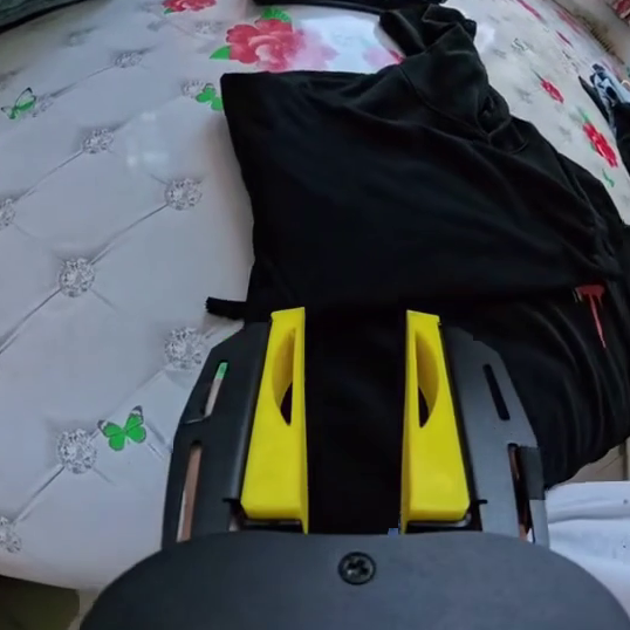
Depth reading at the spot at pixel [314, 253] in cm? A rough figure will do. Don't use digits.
twenty-six centimetres
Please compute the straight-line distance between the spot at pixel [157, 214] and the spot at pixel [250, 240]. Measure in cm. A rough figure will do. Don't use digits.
nine centimetres
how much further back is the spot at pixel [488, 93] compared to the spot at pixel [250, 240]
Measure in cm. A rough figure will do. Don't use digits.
eight centimetres
